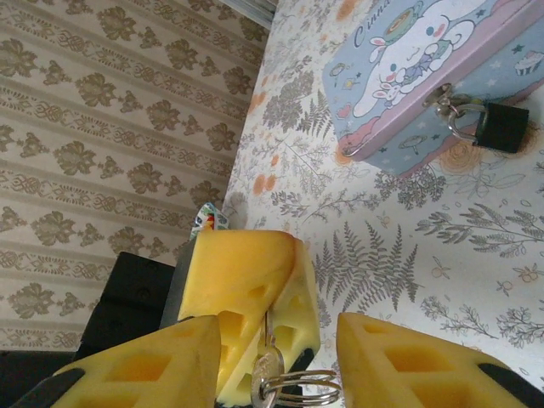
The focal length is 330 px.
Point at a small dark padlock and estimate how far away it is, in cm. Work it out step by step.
Position in the image: (501, 127)
Opposite edges: (483, 146), (491, 102)
Span in pixels = sqrt((491 - 483)^2 + (146 - 102)^2) = 45 px
Real span ≈ 3.1 cm
Depth = focal length * real span / span in pixels = 330 * 3.1 / 45 = 22.7 cm
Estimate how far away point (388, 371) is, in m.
0.06
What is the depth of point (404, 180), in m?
0.32
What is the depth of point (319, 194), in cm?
43.2
